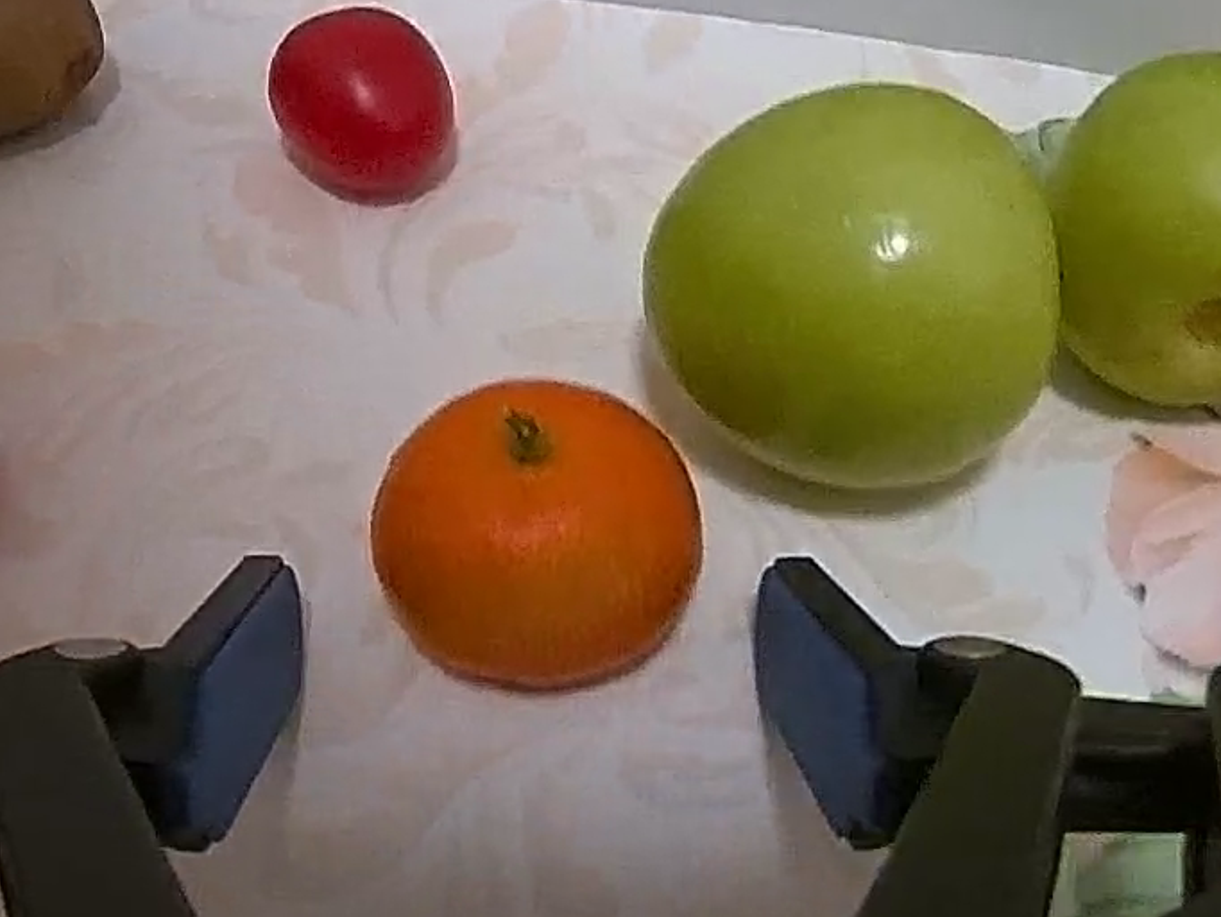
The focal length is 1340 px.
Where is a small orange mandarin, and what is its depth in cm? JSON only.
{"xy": [534, 529], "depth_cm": 14.5}
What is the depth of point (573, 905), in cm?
13.5
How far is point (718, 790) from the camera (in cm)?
14.5
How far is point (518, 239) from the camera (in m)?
0.216
